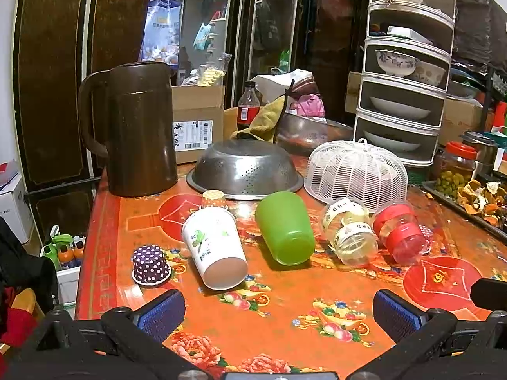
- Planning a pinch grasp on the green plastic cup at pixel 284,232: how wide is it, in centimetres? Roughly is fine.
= 6
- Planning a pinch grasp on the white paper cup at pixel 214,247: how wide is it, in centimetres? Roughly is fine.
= 6
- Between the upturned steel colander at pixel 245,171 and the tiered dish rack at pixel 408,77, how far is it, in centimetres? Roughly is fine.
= 46
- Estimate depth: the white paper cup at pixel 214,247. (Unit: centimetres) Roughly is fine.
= 30
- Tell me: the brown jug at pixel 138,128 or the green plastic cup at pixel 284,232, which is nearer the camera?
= green plastic cup
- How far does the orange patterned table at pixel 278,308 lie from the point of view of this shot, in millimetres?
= 310
